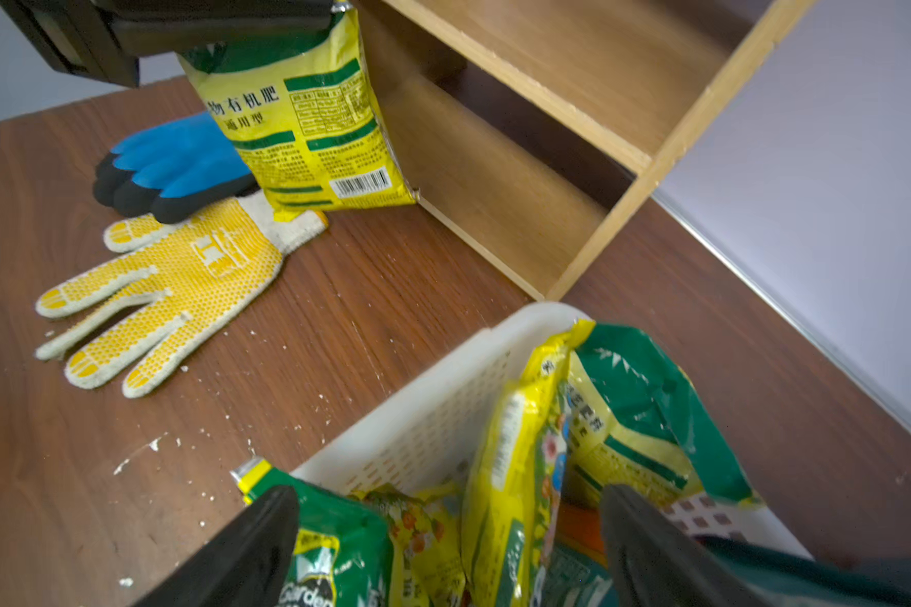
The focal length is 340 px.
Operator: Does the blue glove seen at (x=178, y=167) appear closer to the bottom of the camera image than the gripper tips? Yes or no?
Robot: No.
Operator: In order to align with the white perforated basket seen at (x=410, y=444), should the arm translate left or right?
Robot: Easy: left.
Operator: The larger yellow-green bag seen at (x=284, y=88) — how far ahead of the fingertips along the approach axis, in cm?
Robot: Around 15.6 centimeters forward.
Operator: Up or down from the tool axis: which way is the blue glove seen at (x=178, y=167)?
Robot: In the tool frame, the vertical direction toward the blue glove seen at (x=178, y=167) is up.
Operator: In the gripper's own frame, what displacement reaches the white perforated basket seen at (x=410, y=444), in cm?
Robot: The hand-frame displacement from the fingertips to the white perforated basket seen at (x=410, y=444) is 1.2 centimeters to the left, 7.0 centimeters down and 8.5 centimeters forward.
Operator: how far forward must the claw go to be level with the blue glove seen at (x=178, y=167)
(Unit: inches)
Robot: 11.9 inches along the approach axis.
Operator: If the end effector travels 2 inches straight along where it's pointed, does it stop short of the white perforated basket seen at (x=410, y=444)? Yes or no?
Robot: yes
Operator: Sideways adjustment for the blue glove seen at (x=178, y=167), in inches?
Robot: Roughly 10.0 inches to the left for the blue glove seen at (x=178, y=167).
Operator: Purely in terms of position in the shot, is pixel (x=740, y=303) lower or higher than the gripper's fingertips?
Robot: Pixel (x=740, y=303) is higher in the shot.
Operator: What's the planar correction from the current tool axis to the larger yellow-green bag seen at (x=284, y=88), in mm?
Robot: Aligning the claw with the larger yellow-green bag seen at (x=284, y=88) in the tool frame takes 81 millimeters to the left and 105 millimeters up.
